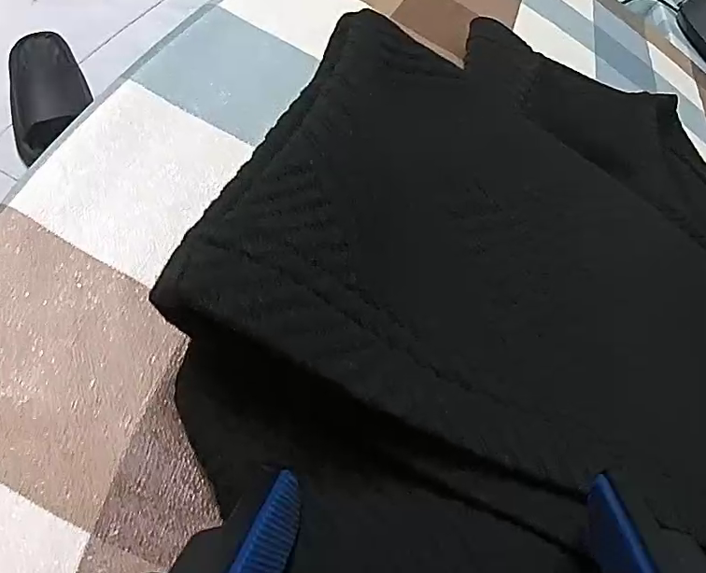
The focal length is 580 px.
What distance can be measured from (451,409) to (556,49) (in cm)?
32.0

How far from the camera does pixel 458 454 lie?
144mm

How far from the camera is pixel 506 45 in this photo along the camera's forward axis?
0.991 ft

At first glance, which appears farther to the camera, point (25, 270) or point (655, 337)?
point (655, 337)

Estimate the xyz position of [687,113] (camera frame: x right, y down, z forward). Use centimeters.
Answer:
(29.2, -16.2, 43.1)

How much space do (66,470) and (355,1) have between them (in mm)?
268

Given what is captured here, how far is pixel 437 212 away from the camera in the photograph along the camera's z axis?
0.174 meters

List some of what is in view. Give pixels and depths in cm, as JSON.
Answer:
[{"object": "checked tablecloth", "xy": [21, 387], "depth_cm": 13.4}, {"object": "black knitted garment", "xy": [516, 303], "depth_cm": 17.4}]

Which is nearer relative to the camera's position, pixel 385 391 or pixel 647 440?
pixel 385 391

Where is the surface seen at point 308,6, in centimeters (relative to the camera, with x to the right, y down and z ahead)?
(-2.7, -14.4, 26.9)

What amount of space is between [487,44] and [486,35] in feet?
0.036

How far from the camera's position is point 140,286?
163 millimetres

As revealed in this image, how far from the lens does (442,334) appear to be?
0.154 meters

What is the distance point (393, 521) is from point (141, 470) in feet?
0.219

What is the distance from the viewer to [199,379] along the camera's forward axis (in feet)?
0.495

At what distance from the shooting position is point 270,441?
0.143 m

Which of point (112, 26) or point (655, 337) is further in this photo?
point (112, 26)

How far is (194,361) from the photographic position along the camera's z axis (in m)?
0.154
